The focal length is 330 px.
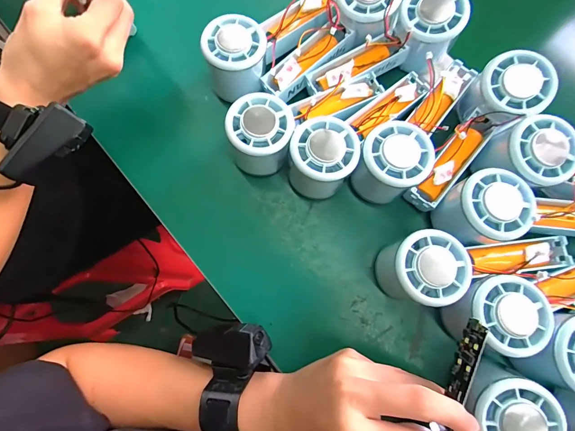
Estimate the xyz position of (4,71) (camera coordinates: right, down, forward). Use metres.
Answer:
(-0.223, -0.114, 0.254)

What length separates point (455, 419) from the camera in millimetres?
203

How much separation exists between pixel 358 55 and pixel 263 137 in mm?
135

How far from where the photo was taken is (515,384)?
23.3 centimetres

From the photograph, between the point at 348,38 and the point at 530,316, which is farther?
the point at 348,38

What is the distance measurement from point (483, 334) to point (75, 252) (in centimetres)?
48.6

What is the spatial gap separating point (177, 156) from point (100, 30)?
133mm

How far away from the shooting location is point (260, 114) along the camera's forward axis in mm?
271

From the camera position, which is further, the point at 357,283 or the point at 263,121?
the point at 357,283

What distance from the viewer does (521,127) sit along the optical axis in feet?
0.865

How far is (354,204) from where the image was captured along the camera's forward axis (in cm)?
32.1

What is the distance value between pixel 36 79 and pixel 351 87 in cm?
26.6

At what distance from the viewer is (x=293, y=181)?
12.61 inches

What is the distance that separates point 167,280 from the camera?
2.877 ft

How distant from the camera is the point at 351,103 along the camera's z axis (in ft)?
1.003

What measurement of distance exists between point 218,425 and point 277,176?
0.220 metres

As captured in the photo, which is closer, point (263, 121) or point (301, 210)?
point (263, 121)

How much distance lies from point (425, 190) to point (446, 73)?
115mm

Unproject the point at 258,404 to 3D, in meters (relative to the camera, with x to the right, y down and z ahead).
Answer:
(-0.023, 0.150, 0.260)

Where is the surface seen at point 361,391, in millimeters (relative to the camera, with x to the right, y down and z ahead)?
(47, 111, 209)

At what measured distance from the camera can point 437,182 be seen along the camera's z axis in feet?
0.947
